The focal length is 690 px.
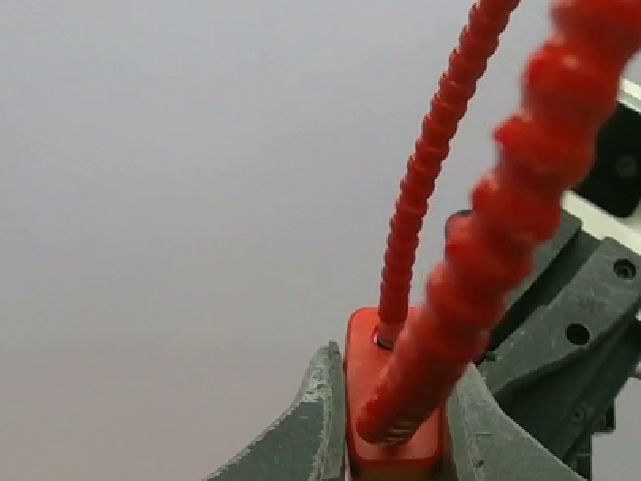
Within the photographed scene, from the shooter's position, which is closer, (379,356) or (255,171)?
(379,356)

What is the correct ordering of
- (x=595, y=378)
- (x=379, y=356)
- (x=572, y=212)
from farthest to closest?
(x=572, y=212) > (x=595, y=378) > (x=379, y=356)

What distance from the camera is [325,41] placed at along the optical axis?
2.646 ft

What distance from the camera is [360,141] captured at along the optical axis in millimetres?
805

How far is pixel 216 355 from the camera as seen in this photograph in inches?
34.30

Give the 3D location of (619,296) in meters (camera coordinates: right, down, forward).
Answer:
(0.095, 0.018, 0.206)

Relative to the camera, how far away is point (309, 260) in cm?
83.2

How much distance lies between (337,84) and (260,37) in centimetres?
10.7

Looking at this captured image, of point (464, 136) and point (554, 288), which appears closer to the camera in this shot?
point (554, 288)

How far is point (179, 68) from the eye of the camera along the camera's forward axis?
0.85 meters

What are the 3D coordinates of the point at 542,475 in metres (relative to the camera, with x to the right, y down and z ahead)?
(0.027, 0.028, 0.079)

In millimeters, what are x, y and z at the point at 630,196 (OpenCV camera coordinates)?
(114, -16, 240)

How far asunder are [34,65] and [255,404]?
49.4 cm

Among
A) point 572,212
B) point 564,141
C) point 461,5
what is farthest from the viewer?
point 461,5

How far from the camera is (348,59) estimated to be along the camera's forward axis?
801 millimetres

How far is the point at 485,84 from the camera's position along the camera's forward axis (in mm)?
762

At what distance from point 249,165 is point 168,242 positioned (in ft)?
0.46

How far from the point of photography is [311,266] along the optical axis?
32.77 inches

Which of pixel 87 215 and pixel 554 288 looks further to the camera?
pixel 87 215

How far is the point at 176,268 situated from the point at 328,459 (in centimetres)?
80.5

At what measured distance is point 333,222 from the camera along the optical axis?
0.82 meters

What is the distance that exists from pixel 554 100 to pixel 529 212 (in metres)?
0.01

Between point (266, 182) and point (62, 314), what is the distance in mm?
320
